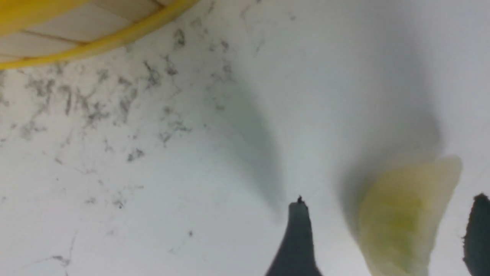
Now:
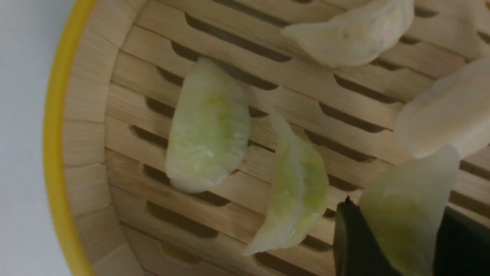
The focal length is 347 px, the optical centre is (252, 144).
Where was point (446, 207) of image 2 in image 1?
on the gripper
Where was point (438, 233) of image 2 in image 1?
on the gripper
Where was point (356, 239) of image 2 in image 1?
on the gripper
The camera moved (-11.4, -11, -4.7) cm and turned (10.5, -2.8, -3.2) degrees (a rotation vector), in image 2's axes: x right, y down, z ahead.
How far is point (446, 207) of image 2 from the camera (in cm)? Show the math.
Same point in image 1: it moves with the camera, so can't triangulate
Depth ≈ 10.2 cm
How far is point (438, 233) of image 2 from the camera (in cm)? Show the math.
Same point in image 1: it moves with the camera, so can't triangulate
Depth ≈ 9.5 cm
